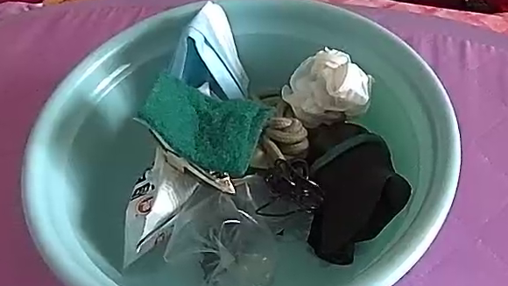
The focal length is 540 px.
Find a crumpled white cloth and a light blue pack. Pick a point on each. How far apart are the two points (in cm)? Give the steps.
Crumpled white cloth: at (328, 89), depth ≈ 34.5 cm
Light blue pack: at (211, 48), depth ≈ 36.2 cm
Offset in the image plane ≈ 8.6 cm
Depth offset = 36.2 - 34.5 = 1.7 cm
Distance = √(offset in the image plane² + depth offset²) = √(8.6² + 1.7²) = 8.8 cm
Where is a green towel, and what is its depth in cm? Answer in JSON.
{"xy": [208, 118], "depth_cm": 32.9}
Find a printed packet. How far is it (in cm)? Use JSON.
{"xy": [151, 207], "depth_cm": 32.1}
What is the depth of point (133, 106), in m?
0.403
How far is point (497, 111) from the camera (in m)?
0.435
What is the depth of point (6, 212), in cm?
40.8
